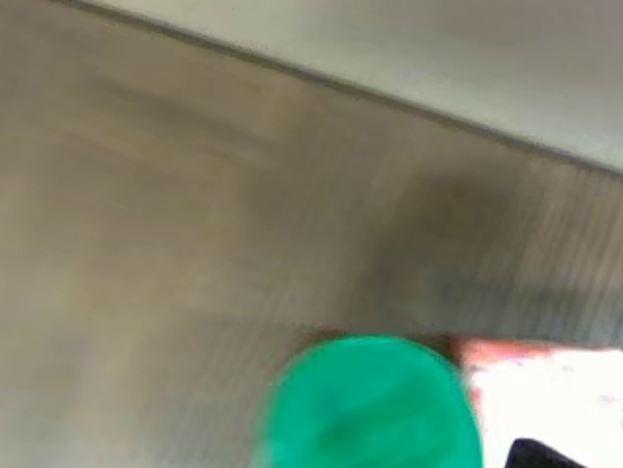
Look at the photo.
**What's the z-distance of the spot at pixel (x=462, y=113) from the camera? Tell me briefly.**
From the lens, the spot at pixel (x=462, y=113) is about 299 mm away.

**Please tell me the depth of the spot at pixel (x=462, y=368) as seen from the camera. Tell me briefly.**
From the lens, the spot at pixel (x=462, y=368) is about 280 mm away.

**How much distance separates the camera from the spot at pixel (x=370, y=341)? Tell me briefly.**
In camera coordinates, the spot at pixel (x=370, y=341) has a depth of 203 mm.

